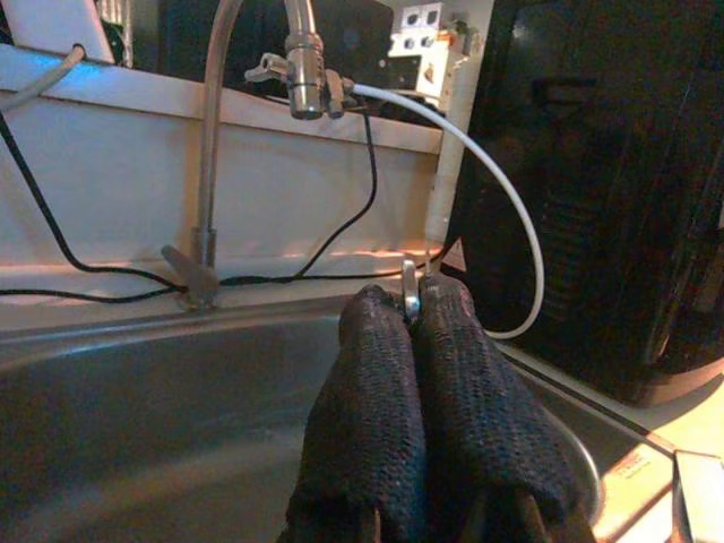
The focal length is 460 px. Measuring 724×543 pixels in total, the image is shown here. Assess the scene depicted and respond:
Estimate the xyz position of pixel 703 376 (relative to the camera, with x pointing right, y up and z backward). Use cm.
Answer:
(35.6, -10.3, -47.4)

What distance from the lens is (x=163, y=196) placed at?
47.6cm

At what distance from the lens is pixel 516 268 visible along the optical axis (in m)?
0.52

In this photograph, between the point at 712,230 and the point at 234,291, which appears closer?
the point at 712,230

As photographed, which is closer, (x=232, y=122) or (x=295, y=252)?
(x=232, y=122)

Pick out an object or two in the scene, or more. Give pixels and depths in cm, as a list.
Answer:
- tap (209,170): 45.1 cm

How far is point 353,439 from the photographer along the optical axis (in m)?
0.06

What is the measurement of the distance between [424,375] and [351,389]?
13 mm

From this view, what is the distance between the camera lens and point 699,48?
359mm

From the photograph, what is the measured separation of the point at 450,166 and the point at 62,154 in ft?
1.43

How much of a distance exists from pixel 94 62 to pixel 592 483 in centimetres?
53.3

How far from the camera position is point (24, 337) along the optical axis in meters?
0.38

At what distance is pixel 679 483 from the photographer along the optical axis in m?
0.35

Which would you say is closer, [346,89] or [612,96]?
[346,89]

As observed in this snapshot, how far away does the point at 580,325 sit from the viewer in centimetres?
46.7

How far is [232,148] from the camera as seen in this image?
0.50 meters

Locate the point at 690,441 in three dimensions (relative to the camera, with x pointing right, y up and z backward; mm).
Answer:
(294, -148, -408)

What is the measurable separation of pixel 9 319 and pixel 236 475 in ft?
0.89
